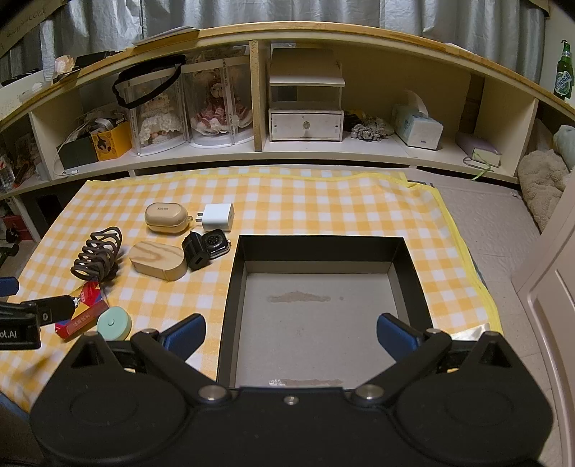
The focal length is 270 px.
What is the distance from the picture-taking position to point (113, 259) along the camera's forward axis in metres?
0.313

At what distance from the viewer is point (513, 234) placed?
1.433 feet

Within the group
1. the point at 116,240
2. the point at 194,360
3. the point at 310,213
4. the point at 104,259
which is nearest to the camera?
the point at 194,360

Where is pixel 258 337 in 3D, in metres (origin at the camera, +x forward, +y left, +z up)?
(0.292, 0.041, -0.100)

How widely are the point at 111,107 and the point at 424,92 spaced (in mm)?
989

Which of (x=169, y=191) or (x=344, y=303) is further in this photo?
(x=169, y=191)

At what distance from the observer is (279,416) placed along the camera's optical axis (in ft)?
0.158

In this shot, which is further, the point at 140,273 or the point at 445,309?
the point at 140,273

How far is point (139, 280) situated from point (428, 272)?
16.18 inches

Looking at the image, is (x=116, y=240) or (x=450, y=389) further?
(x=116, y=240)

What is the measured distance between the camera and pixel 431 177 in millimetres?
549

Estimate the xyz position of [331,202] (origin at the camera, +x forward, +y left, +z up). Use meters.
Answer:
(0.446, -0.063, 0.080)

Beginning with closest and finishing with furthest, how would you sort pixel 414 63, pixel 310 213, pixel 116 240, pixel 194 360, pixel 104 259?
pixel 194 360, pixel 104 259, pixel 116 240, pixel 310 213, pixel 414 63

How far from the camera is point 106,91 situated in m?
0.626

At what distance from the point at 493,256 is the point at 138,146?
2.804 feet

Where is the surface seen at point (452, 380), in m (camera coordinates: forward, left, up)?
(0.053, -0.040, -0.033)

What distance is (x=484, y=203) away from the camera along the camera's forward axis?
49.8 cm

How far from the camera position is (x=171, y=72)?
0.502 meters

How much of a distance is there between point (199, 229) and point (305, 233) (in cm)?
16.5

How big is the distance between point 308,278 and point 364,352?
0.394 feet

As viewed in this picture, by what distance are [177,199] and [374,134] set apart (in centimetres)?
48.9

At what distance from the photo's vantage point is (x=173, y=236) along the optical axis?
39.2cm

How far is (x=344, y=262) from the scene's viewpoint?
335 mm
